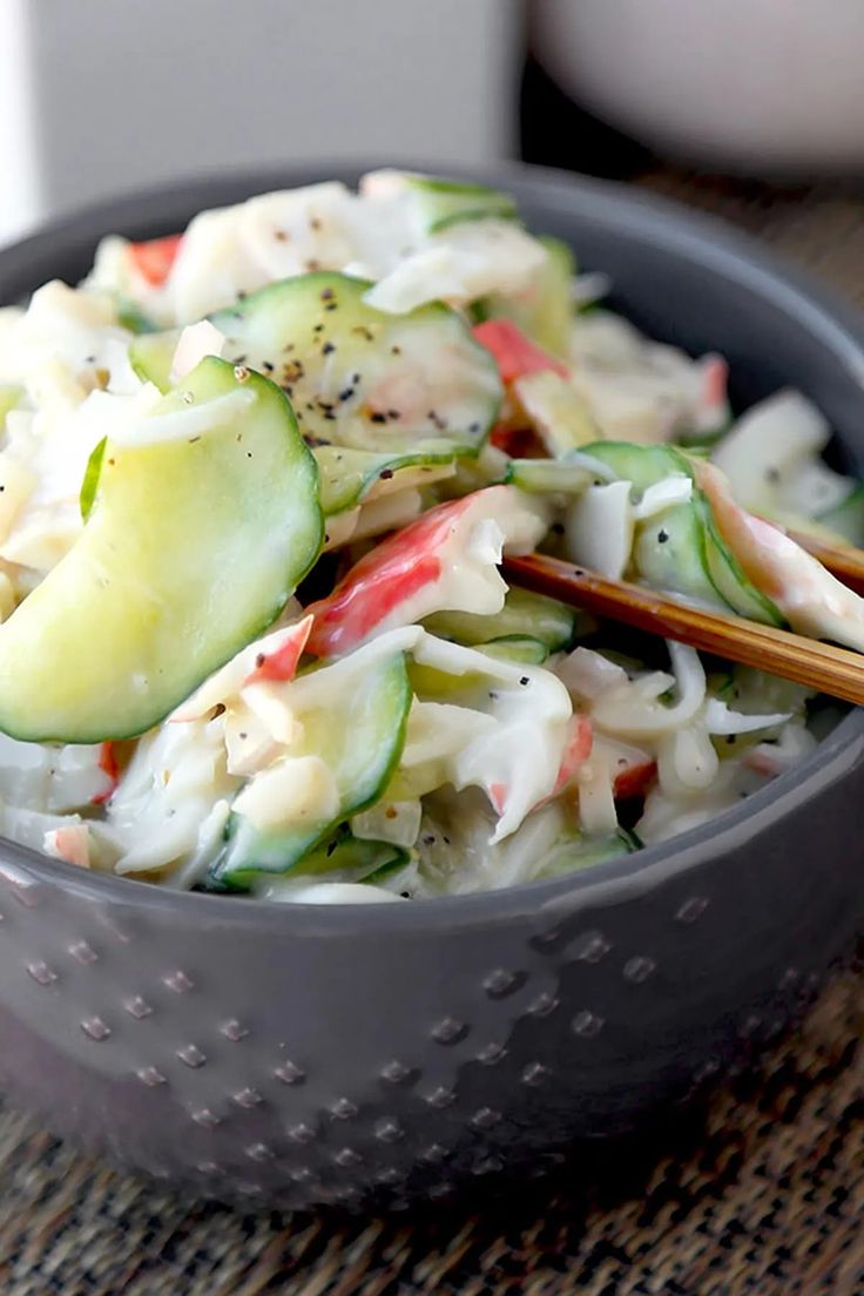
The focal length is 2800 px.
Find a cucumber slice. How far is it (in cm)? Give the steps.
Location: (355, 365)
Edge pixels: (135, 339), (500, 399)
Size in the image = √((500 - 135)² + (399 - 339)²) = 370 px
Real size ≈ 4.4 cm
Distance from the camera = focal length · real size / size in the image = 2800 · 4.4 / 370 = 33.3 cm
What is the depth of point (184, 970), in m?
0.28
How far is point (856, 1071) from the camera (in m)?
0.33
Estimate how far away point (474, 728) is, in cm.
30.0
